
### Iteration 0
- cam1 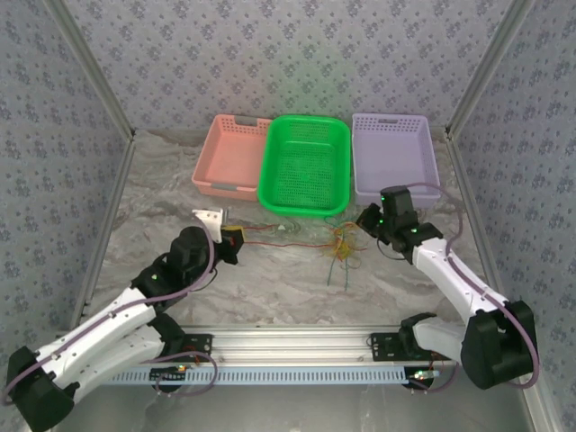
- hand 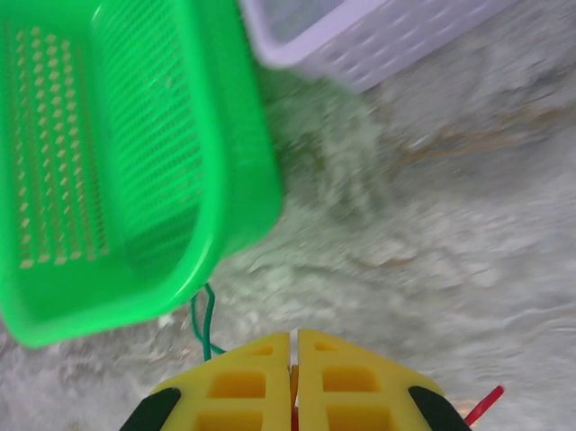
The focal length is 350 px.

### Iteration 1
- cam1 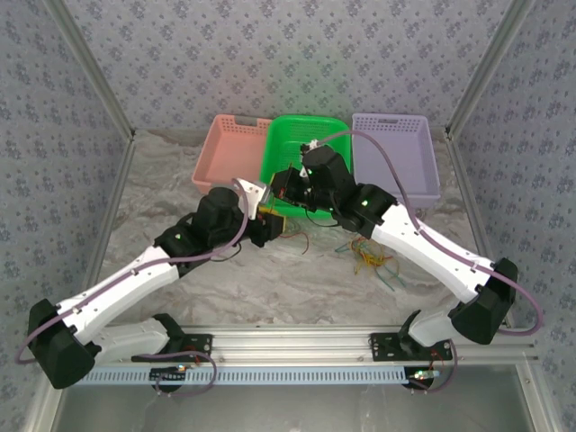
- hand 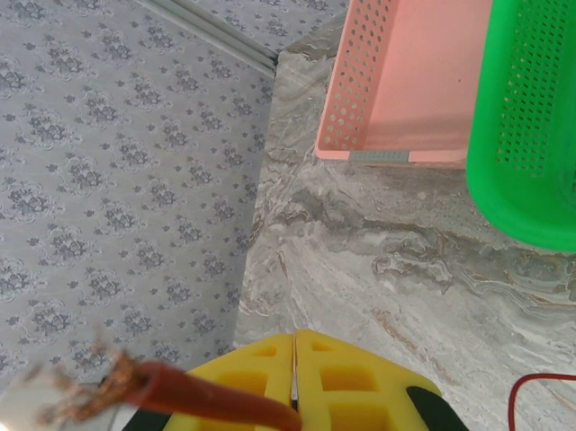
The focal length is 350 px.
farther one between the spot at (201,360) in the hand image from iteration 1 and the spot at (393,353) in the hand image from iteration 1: The spot at (201,360) in the hand image from iteration 1
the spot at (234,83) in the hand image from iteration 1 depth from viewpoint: 754 millimetres
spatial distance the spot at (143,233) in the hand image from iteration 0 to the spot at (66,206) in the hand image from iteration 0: 78 millimetres
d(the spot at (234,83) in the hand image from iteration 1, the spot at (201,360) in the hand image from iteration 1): 578 millimetres
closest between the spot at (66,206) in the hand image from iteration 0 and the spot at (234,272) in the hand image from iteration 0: The spot at (234,272) in the hand image from iteration 0
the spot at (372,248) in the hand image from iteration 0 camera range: 206 millimetres
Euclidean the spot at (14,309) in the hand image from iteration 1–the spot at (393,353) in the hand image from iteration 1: 531 millimetres
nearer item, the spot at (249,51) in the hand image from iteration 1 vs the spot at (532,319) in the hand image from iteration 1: The spot at (532,319) in the hand image from iteration 1
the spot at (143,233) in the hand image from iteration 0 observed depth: 325 millimetres
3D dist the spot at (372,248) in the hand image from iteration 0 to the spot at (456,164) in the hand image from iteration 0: 64 millimetres
